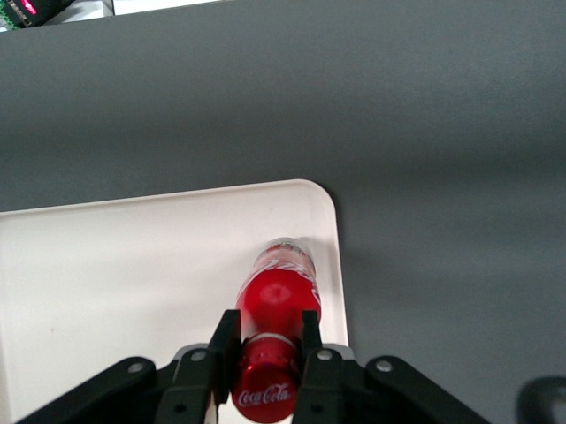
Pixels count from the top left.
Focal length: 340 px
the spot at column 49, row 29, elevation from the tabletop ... 0 cm.
